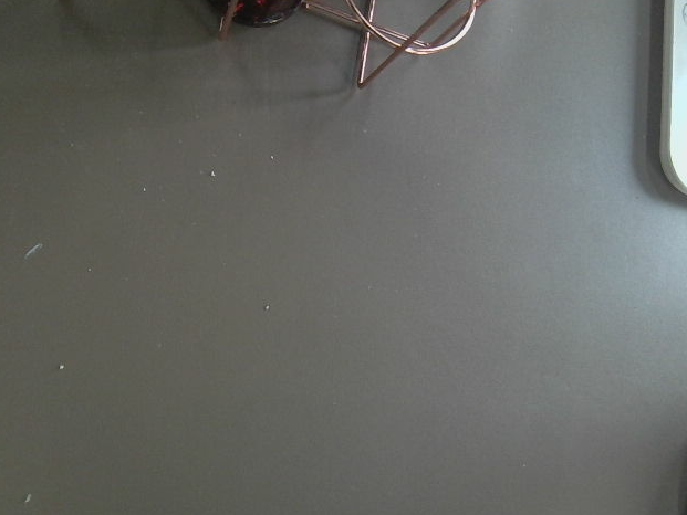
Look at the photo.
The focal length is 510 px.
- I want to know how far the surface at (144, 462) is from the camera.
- Its depth is about 26.8 centimetres.
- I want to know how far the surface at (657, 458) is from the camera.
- Its depth is about 40.6 centimetres.
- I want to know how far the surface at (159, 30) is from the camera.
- Its depth is about 28.7 centimetres.
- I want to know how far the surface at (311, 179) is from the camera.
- Its depth is about 31.5 centimetres.
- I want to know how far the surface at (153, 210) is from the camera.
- Its depth is about 27.9 centimetres.
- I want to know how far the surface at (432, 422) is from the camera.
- Its depth is about 33.4 centimetres.
